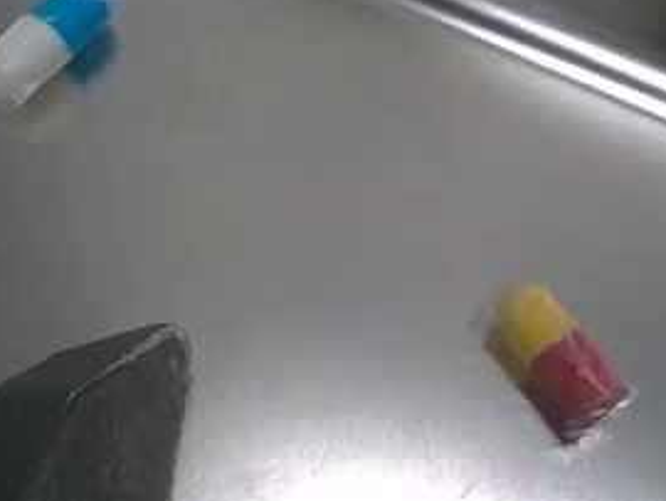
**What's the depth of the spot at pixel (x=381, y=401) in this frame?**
about 4.3 inches

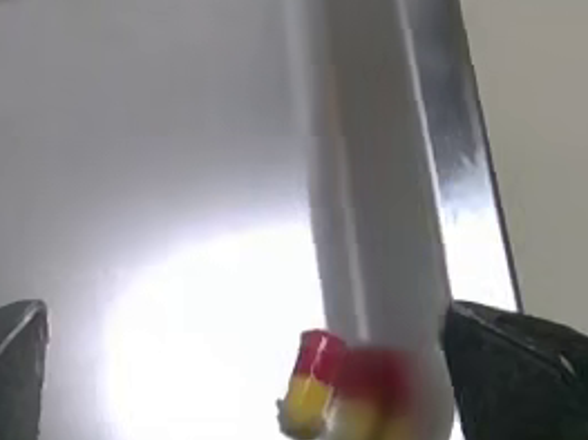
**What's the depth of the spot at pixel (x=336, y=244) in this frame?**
about 6.7 inches

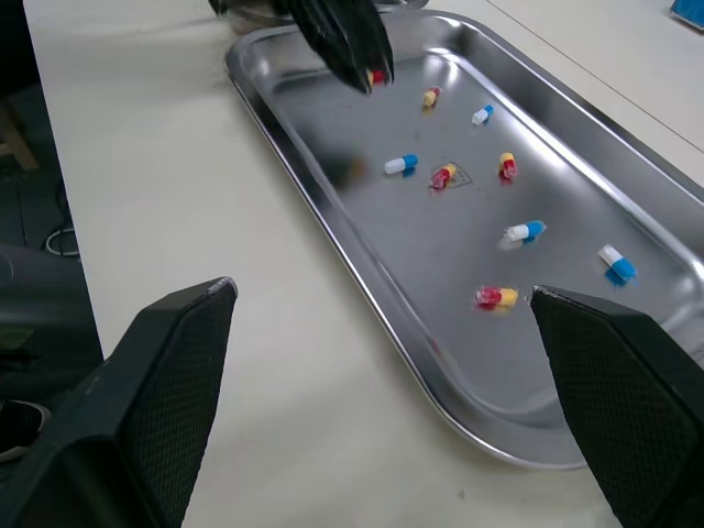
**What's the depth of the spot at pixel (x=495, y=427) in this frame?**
about 5.7 inches

